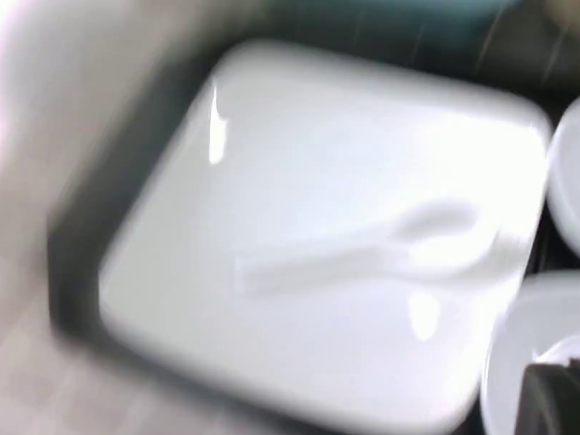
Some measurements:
> Point x=341, y=410 or point x=355, y=51: which one is nearer the camera?
Point x=341, y=410
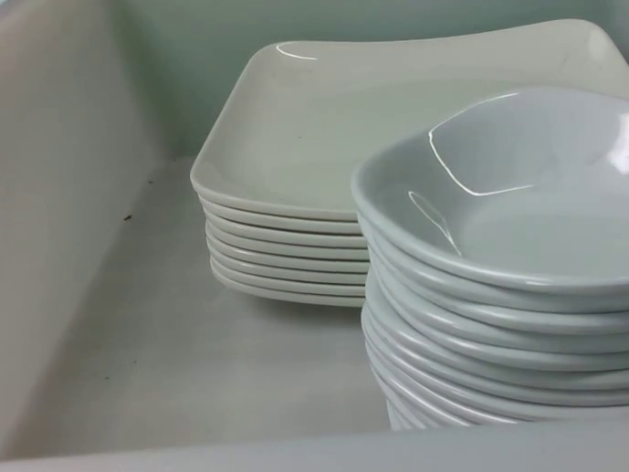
> Point x=467, y=369 or point x=0, y=212: which one is nearer the camera?
Point x=467, y=369
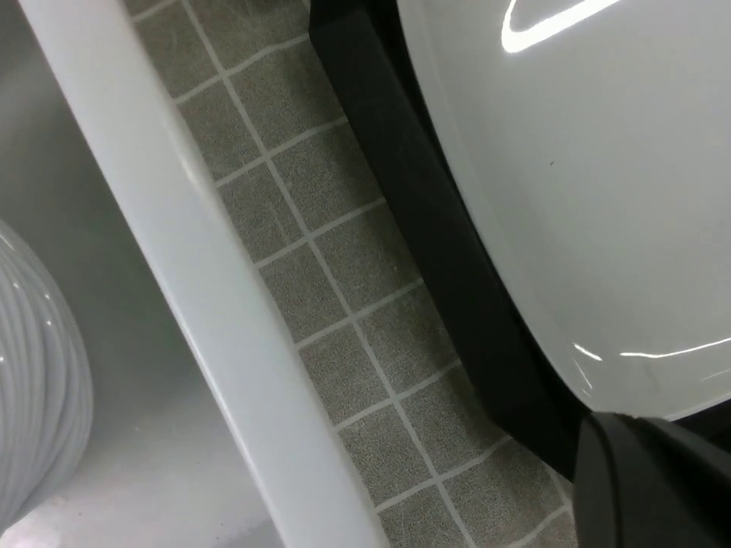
> Point x=6, y=352 or point x=314, y=315: which one is nearer the camera?
Point x=6, y=352
